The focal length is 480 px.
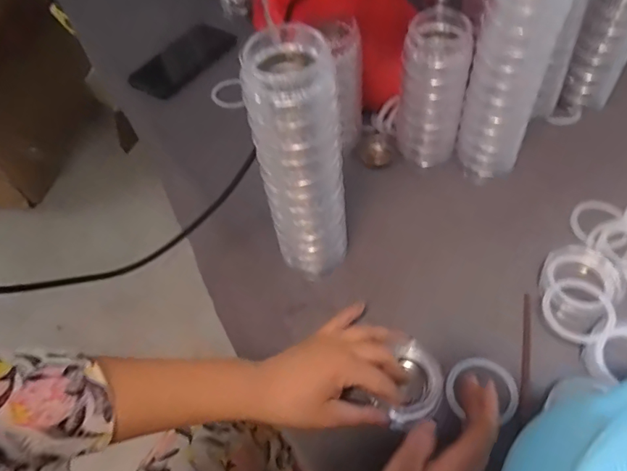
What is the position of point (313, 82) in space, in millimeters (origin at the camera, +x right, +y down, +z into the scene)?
(0, -103, 325)

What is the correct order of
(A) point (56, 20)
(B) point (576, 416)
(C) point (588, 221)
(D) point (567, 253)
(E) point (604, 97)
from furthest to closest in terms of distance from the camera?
1. (A) point (56, 20)
2. (E) point (604, 97)
3. (C) point (588, 221)
4. (D) point (567, 253)
5. (B) point (576, 416)

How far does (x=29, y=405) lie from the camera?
0.301 metres

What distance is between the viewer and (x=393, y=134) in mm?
587

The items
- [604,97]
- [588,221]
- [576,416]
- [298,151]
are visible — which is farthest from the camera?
[604,97]

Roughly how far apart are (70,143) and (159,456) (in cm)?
129.3

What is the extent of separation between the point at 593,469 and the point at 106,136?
1588 mm

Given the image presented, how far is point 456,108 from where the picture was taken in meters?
0.512

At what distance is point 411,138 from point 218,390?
13.84 inches

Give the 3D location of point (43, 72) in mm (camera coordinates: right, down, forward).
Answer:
(-790, -476, 1435)

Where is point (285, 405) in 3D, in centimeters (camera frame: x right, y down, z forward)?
(-2.1, 12.5, 35.9)

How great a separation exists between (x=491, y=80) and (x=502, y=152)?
3.68 inches

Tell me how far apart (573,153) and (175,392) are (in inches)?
20.58

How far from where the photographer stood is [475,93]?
0.489 m

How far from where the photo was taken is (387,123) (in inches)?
22.89

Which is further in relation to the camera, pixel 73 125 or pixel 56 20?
pixel 73 125

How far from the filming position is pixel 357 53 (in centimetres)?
48.1

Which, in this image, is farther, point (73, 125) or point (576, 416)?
point (73, 125)

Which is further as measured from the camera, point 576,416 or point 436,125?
point 436,125

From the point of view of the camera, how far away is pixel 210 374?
36.0cm

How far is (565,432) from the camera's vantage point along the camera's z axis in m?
0.256

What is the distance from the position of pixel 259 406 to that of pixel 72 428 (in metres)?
0.122

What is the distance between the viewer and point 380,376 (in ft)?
1.262
